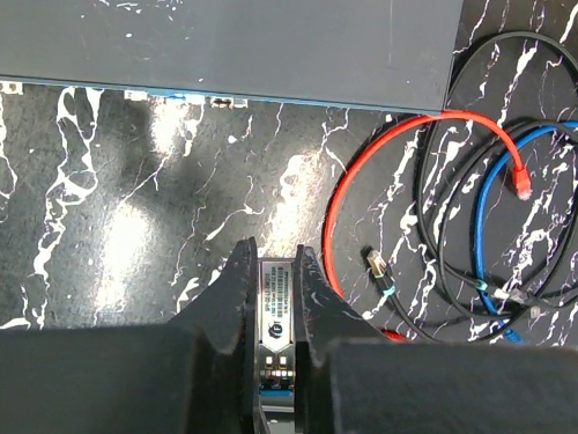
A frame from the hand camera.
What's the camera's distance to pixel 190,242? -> 34.3 centimeters
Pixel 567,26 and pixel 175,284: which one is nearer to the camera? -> pixel 175,284
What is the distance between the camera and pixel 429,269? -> 45.3 centimeters
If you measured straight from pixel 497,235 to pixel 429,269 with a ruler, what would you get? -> 8.9 centimeters
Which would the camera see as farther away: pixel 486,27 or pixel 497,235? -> pixel 497,235
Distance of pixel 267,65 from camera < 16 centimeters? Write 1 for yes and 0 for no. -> 0
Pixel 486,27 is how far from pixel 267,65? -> 22.5 centimeters
